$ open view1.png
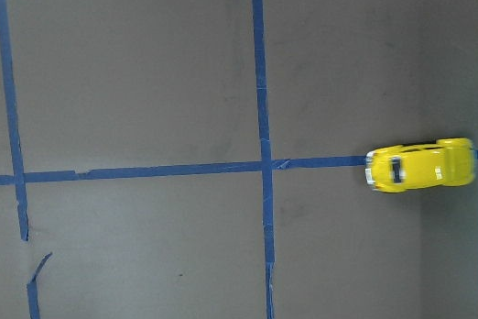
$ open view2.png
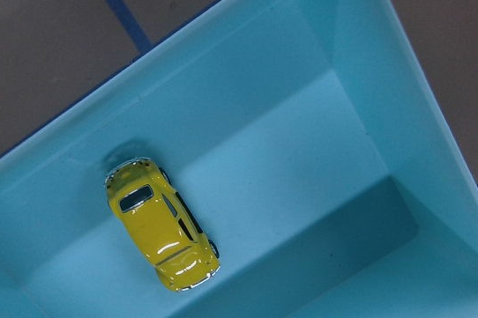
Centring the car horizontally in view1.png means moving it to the left.
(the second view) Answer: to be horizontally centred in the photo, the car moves right.
